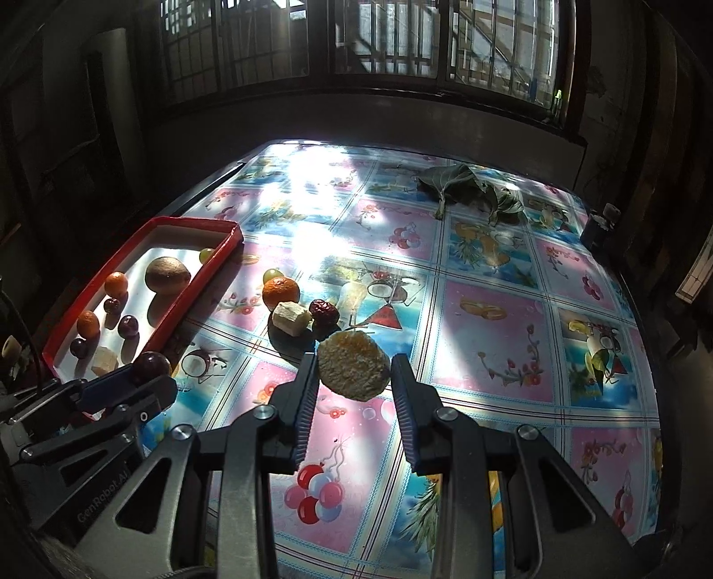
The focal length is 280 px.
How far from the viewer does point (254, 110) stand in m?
1.20

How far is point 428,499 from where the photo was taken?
0.479ft

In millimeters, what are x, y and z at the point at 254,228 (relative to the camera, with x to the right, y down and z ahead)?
(-142, -95, 372)

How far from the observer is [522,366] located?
215 millimetres

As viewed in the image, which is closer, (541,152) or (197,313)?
(197,313)

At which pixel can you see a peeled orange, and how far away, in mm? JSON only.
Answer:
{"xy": [353, 368], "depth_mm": 115}

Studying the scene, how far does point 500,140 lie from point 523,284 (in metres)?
1.12

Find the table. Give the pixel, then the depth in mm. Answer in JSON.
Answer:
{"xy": [486, 339], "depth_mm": 239}

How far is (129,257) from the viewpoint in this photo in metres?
0.33

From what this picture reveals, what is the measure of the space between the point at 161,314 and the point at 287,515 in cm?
24.8

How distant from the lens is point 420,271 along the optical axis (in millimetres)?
302

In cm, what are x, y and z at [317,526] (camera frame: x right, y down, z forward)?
(-2.4, 15.7, 13.4)

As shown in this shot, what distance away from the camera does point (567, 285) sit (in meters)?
0.29

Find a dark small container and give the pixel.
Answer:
(597, 227)

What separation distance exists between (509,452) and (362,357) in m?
0.07

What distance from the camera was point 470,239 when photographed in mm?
348

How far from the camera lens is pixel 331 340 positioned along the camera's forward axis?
0.12 meters

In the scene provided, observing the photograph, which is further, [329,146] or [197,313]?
[329,146]

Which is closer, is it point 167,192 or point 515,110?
point 515,110

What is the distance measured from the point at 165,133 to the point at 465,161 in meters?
1.95
